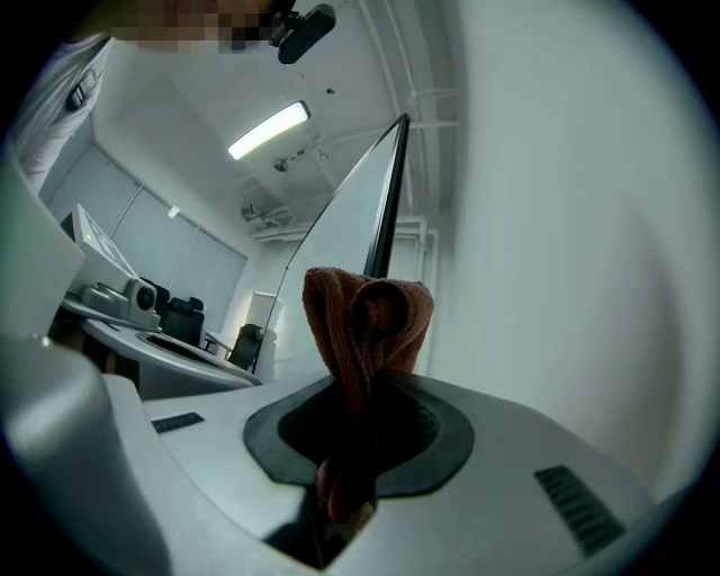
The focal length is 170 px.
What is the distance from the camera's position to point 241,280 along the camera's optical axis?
324.3 centimetres

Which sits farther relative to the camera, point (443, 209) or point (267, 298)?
point (267, 298)

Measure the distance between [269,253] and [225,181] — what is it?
1.823m

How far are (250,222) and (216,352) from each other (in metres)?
2.846

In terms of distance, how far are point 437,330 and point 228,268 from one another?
12.812 feet

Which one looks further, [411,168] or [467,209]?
[411,168]

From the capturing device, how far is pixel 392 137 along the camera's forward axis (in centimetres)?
26.1

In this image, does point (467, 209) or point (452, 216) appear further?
point (452, 216)

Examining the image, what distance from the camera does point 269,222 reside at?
3.169m

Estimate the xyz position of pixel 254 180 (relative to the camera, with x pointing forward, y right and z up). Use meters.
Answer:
(2.763, -2.169, 2.158)

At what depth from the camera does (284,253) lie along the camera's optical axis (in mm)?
3469

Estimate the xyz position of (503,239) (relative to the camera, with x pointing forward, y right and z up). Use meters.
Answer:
(0.626, 0.642, 0.219)

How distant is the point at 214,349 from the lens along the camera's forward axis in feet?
8.435

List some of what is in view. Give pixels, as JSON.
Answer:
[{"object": "ceiling lamp", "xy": [270, 128]}]

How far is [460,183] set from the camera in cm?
155.8

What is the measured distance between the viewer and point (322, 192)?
2930 mm

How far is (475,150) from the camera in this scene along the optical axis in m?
0.881

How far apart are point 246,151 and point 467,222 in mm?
2578
